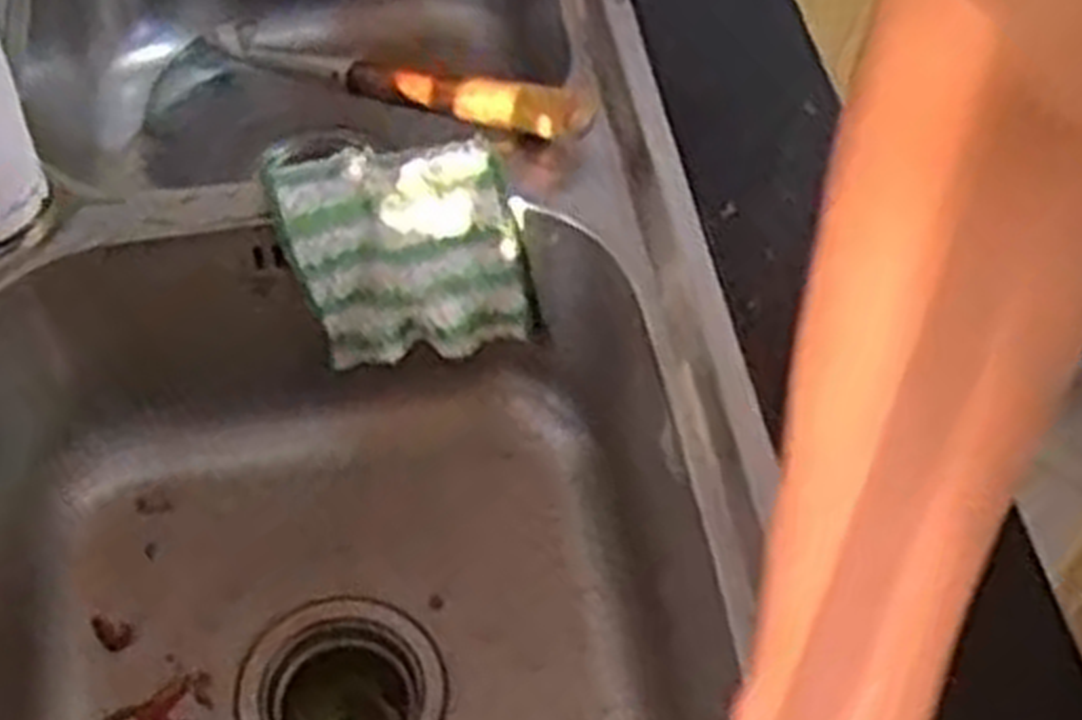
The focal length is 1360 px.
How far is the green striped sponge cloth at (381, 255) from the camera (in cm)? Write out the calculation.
Endpoints: (283, 255), (526, 255)
Actual span ≈ 12.8 cm
Span in pixels = 526 - 283 = 243 px
Depth = focal length · actual span / span in pixels = 1360 · 12.8 / 243 = 71.6 cm
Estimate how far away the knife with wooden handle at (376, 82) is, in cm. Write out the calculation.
Endpoints: (205, 48), (590, 113)
Actual span ≈ 21.9 cm
Span in pixels = √((590 - 205)² + (113 - 48)²) = 390 px
Depth = focal length · actual span / span in pixels = 1360 · 21.9 / 390 = 76.4 cm
